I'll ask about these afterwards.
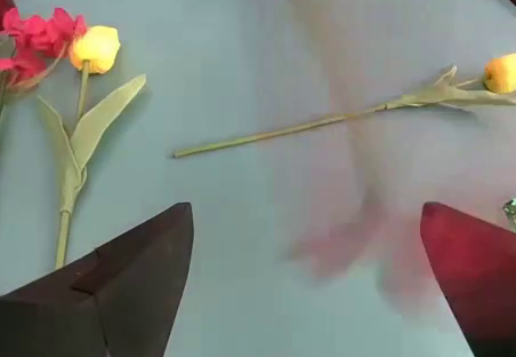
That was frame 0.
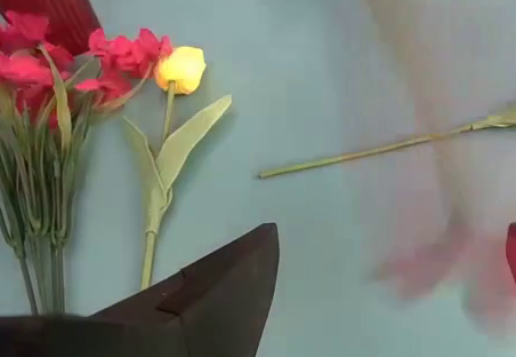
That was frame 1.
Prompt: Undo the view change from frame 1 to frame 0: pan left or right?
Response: left

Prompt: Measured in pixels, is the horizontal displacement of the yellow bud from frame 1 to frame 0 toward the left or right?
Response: left

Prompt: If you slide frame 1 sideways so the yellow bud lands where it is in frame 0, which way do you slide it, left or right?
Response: left

